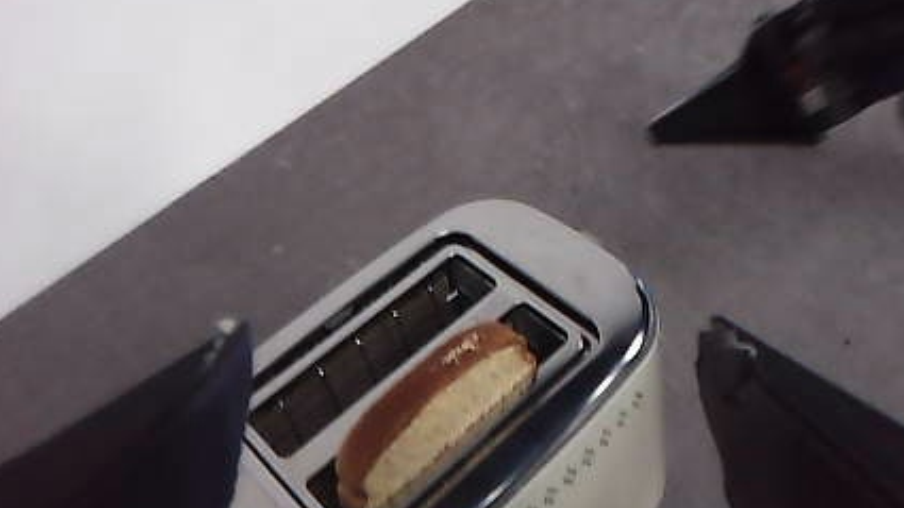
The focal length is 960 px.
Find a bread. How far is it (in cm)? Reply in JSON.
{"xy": [469, 381], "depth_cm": 41.8}
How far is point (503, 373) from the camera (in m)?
0.436
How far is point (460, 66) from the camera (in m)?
0.965
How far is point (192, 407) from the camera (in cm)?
10.7
